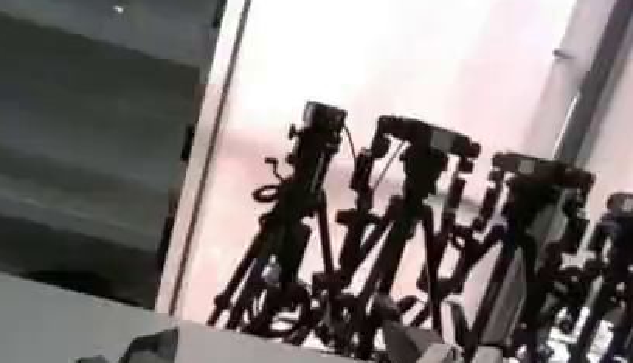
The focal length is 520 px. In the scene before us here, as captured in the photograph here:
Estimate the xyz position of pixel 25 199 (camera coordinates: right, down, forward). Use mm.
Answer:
(-565, 33, 951)

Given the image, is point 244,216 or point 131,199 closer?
point 131,199

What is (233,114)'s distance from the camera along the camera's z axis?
1.447 meters

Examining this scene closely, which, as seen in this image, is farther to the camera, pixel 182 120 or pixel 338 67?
pixel 338 67

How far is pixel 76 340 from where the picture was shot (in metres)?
0.415

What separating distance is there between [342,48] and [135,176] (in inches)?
26.78

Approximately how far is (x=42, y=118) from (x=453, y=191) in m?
1.048

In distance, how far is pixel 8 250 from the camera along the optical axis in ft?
4.127

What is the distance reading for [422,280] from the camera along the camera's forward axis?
1332 mm

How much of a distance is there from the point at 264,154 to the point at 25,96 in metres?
0.636

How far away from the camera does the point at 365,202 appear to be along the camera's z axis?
45.10 inches

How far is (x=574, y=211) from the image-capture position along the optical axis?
1122 millimetres

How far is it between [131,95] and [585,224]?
1090 mm

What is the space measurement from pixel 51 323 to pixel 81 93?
0.976 metres

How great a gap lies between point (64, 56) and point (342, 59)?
0.745m

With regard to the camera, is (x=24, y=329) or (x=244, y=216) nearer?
(x=24, y=329)

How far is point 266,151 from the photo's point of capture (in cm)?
148.4

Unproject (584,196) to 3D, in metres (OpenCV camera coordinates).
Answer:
(0.555, 0.033, 1.119)

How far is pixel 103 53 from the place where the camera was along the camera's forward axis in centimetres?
126.7

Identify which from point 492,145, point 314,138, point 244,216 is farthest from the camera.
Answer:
point 492,145

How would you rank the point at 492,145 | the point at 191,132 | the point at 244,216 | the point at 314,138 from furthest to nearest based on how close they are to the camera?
1. the point at 492,145
2. the point at 244,216
3. the point at 314,138
4. the point at 191,132

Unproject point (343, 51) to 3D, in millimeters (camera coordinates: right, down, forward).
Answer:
(73, -366, 1520)

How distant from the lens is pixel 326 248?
117.3cm
